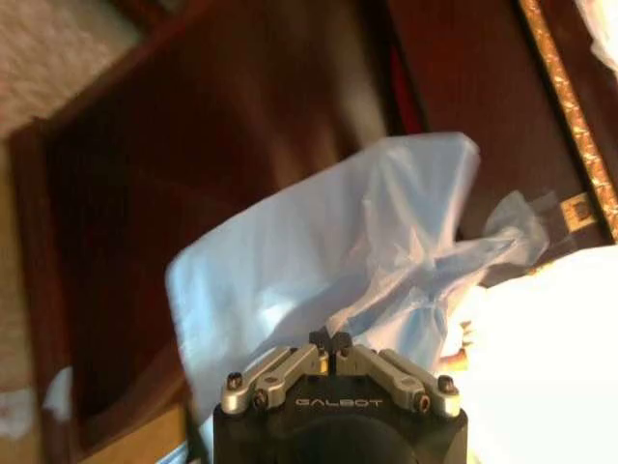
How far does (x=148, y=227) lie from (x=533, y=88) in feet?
1.940

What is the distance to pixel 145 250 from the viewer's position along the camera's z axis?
1.795 feet

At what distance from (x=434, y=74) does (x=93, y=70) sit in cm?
82.1

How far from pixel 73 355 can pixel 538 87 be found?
0.702 m

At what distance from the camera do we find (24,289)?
515 millimetres

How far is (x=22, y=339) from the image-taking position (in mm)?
502

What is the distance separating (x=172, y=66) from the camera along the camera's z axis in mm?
515

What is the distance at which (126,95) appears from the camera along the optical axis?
531 mm

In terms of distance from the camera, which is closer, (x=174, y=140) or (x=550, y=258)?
(x=550, y=258)

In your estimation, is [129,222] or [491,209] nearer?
[491,209]

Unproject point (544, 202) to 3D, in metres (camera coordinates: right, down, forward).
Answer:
(0.256, -0.026, 0.346)

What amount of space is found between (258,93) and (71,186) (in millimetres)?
345

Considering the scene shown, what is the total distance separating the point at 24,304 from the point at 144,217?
0.209 m

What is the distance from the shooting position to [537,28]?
347 mm

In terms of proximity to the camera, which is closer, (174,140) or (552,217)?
(552,217)

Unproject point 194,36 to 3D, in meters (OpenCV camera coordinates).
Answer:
(-0.187, -0.234, 0.495)

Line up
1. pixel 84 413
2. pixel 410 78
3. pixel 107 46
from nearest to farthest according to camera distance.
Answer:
pixel 410 78 < pixel 84 413 < pixel 107 46

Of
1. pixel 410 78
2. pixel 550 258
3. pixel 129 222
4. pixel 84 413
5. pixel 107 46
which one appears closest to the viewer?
pixel 550 258

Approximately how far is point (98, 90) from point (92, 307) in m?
0.274

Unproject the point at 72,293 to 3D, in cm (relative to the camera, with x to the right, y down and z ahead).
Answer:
(-39.2, 7.2, 50.9)

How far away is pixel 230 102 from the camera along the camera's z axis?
54.0 cm

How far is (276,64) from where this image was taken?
519mm

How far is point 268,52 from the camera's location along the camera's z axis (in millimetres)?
514
